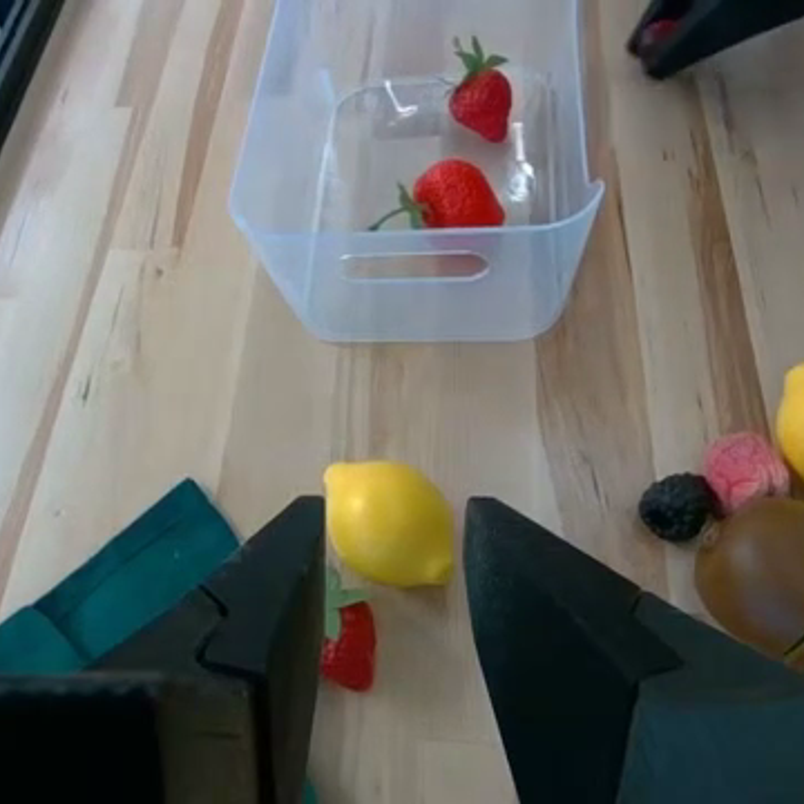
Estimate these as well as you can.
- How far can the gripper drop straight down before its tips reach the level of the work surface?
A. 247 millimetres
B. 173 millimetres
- B
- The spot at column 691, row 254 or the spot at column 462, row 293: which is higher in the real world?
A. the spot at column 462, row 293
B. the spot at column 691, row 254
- A
